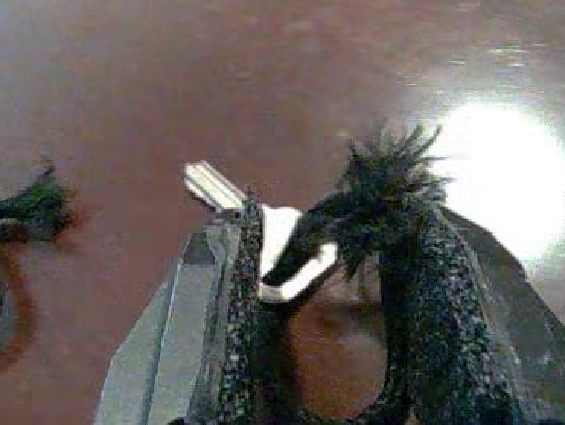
Prompt: The point at <515, 337> is how far from the camera (cm)? Just the number.
Response: 7.3

Prompt: Where along the depth axis is the point at <151, 410>, counting from the camera (cm)? Just the number.
Response: 6.7

Prompt: What's the as-the-crow-flies distance from the point at <75, 217> to the point at <107, 23> (cm)? Just the number.
Response: 8.3

